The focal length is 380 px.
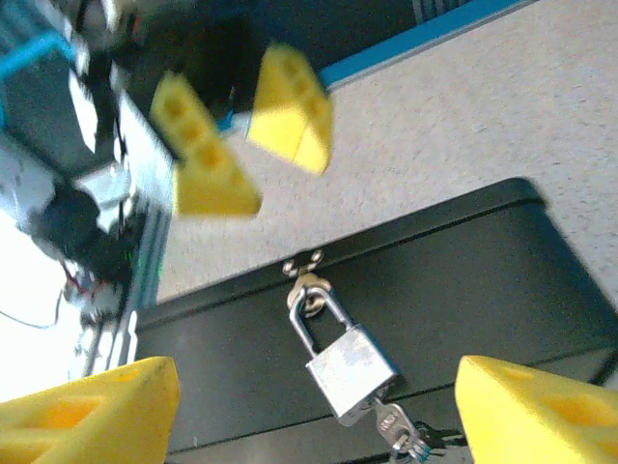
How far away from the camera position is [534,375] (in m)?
0.077

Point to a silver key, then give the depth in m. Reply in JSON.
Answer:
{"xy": [396, 426], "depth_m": 0.141}

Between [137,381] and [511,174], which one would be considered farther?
[511,174]

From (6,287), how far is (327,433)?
2.470 ft

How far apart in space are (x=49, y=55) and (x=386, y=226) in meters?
0.710

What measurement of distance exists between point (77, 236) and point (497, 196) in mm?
492

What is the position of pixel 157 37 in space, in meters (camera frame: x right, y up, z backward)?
(-0.065, 0.084, -0.159)

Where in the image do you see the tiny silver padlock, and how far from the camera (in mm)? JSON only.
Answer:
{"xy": [350, 372], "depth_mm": 147}

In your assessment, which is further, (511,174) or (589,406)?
(511,174)

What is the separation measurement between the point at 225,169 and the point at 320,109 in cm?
6.4

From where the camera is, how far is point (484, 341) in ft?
0.487

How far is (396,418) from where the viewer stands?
14.2 cm

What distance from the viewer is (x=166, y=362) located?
0.291 ft

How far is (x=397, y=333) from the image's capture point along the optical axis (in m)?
0.163

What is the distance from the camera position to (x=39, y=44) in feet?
2.014

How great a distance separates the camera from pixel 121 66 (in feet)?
0.528

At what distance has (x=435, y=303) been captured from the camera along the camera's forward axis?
165mm

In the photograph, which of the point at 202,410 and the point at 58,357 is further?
the point at 58,357

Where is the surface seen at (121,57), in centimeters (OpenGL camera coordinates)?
(-8.2, 7.7, -16.2)
